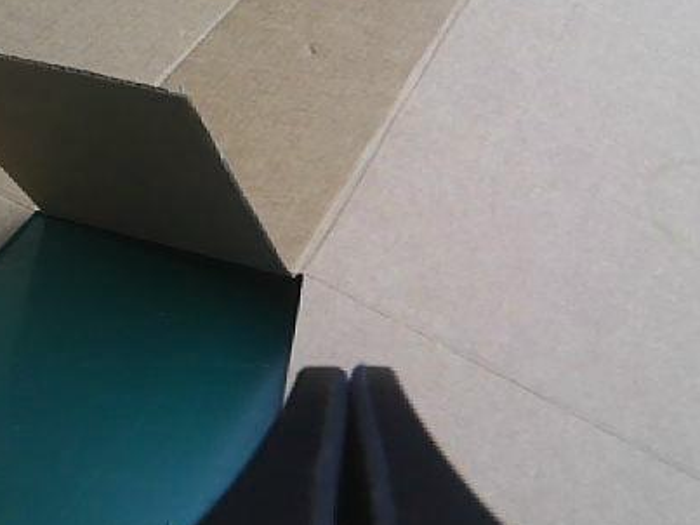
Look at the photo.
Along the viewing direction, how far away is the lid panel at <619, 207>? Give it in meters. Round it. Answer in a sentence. The lid panel at <619, 207> sits 0.34 meters from the camera.
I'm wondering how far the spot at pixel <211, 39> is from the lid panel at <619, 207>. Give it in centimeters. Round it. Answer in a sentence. The segment joining the lid panel at <619, 207> and the spot at pixel <211, 39> has a length of 19 centimeters.
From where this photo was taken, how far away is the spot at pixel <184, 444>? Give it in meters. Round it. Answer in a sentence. The camera is separated from the spot at pixel <184, 444> by 0.27 meters.
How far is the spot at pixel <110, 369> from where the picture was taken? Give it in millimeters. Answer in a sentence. Relative to the camera, the spot at pixel <110, 369> sits at a depth of 278 millimeters.
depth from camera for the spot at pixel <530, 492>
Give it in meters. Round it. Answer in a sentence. The estimated depth of the spot at pixel <530, 492> from the camera is 0.26 meters.
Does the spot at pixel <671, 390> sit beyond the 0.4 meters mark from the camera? no
